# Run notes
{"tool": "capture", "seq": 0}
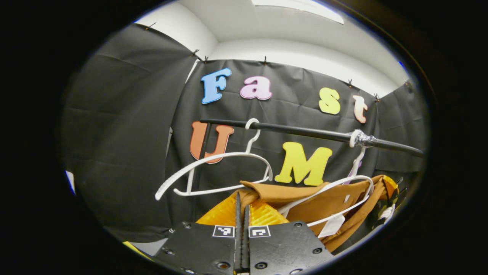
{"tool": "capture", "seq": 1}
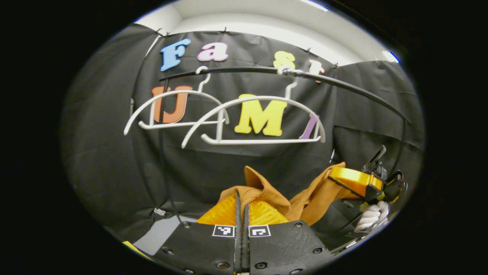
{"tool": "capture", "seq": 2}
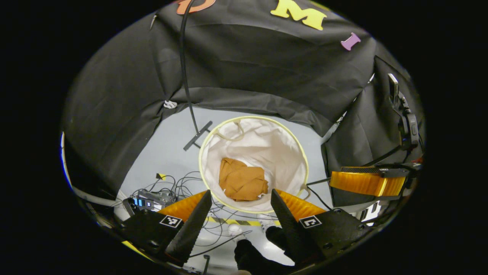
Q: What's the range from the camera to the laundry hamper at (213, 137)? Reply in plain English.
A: Its depth is about 17.1 in.
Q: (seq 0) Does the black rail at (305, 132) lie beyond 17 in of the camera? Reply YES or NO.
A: NO.
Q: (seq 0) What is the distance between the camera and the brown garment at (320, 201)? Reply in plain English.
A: Close to 5.8 in.
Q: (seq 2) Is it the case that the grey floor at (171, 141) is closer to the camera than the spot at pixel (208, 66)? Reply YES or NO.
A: NO.
